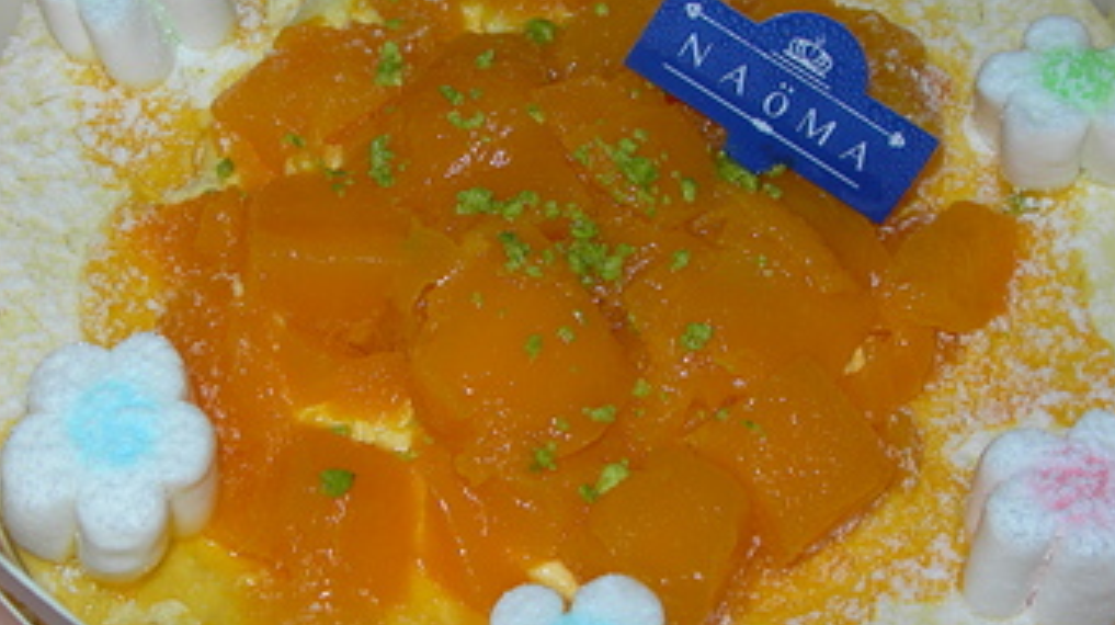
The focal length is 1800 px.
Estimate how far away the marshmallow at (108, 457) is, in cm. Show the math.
Opposite edges: (133, 335), (131, 578)
Physical span ≈ 3.3 cm
Span in the image = √((133 - 131)² + (578 - 335)²) = 243 px
Distance from the camera = focal length × physical span / span in the image = 1800 × 3.3 / 243 = 24.4 cm
